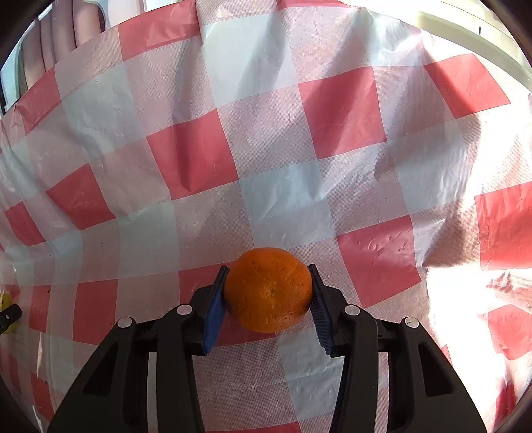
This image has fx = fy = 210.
Q1. Estimate the small orange fruit at (268, 286)'s real width, not how big it looks in the image.
A1. 0.041 meters

